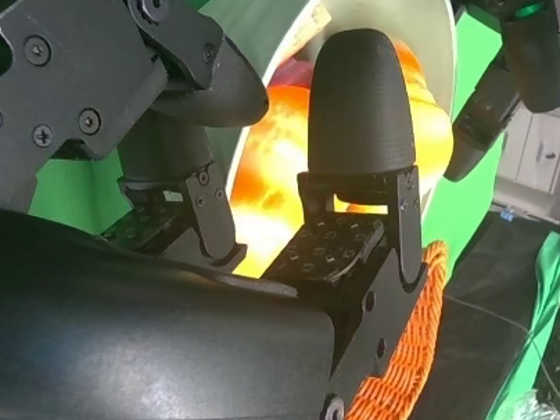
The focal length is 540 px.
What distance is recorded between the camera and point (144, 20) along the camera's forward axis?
0.259 feet

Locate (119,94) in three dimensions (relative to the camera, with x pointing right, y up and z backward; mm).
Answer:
(-22, 16, -76)

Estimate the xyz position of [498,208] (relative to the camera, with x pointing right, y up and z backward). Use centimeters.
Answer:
(58.6, 0.3, -139.6)

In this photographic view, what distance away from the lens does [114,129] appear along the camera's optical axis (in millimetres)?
76

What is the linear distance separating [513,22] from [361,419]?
36.2 centimetres

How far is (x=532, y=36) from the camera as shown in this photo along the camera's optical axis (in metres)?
0.272

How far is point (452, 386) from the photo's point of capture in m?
1.041

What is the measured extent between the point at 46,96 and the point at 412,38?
25.7cm

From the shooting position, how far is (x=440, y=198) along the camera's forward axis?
24.19 inches

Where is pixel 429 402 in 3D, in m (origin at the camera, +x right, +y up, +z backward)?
(0.287, -0.371, -1.021)

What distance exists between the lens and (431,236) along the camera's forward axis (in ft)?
2.064

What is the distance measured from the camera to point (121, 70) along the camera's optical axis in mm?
76

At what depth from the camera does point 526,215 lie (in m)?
1.357

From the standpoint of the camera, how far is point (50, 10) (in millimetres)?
67

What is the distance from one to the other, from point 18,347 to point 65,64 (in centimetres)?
3.7

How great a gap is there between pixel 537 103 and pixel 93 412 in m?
0.298

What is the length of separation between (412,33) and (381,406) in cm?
34.9

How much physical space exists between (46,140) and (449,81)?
270mm
